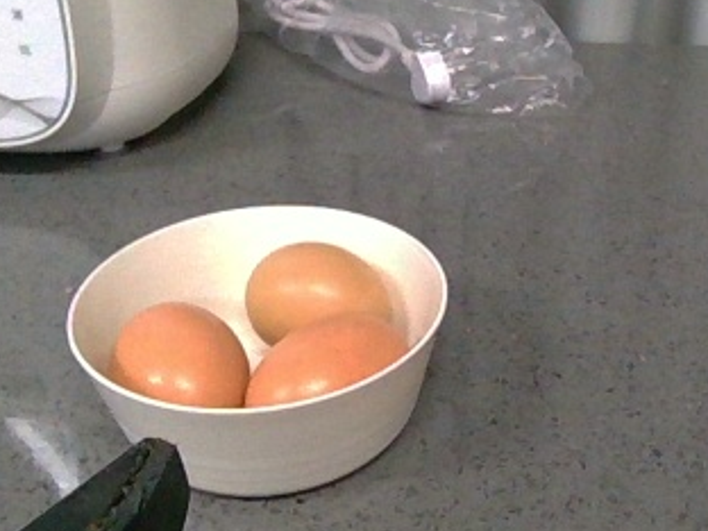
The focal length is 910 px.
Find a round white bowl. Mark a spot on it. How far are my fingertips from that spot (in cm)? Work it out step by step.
Where the fingertips would meet: at (533, 467), depth ≈ 10.0 cm
Round white bowl: at (275, 448), depth ≈ 25.4 cm
Ahead = object depth − fingertip depth = 25.4 − 10.0 = 15.4 cm
Right of the fingertips ≈ -6.0 cm
Down from the fingertips ≈ 2.9 cm
Total distance = √(ahead² + right² + down²) = √(15.4² + (-6.0)² + 2.9²) = 16.8 cm
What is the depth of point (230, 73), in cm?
61.5
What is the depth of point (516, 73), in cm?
55.7
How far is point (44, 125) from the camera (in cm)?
44.1
